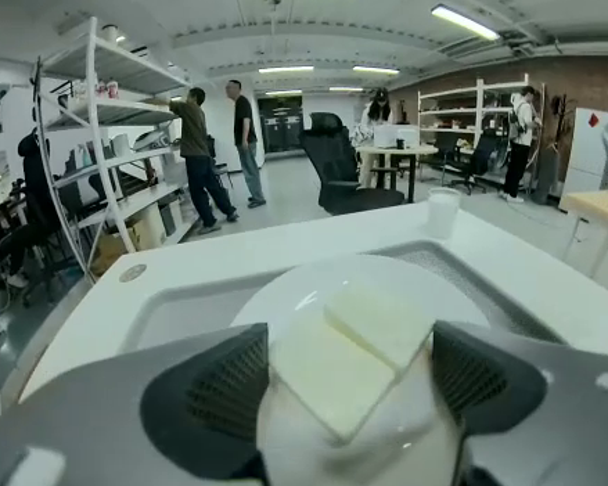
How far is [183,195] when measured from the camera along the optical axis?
2.056 m

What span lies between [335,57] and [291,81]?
1220 millimetres

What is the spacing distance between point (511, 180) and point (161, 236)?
3665mm

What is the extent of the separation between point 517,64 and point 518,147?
5.818 feet

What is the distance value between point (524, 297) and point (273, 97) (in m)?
5.419

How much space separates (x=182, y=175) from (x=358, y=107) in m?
4.093

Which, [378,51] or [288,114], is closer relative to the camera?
[378,51]

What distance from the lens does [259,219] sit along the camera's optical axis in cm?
230.5

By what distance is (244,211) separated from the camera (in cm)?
260.3

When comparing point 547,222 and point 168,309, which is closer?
point 168,309

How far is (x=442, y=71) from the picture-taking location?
9.342 ft

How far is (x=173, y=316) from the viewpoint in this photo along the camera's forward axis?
0.188 metres

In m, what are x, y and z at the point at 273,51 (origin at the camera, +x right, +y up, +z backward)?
(-0.737, 3.373, -2.962)

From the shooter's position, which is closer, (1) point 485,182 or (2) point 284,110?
(1) point 485,182

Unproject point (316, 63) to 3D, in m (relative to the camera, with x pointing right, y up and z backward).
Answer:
(0.069, 3.690, -3.459)

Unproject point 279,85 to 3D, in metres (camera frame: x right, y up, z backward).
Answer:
(-0.743, 3.610, -4.167)

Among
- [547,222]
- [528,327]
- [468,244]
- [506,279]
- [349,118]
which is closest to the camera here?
[528,327]

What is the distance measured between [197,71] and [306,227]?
4.787 m

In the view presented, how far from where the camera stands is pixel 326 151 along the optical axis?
126.3 centimetres

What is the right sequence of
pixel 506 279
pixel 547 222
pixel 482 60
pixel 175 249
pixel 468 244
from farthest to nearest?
pixel 482 60, pixel 547 222, pixel 175 249, pixel 468 244, pixel 506 279

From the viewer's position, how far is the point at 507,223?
141.5 centimetres

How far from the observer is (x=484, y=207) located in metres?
1.781

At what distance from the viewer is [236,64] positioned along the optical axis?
3.391 meters
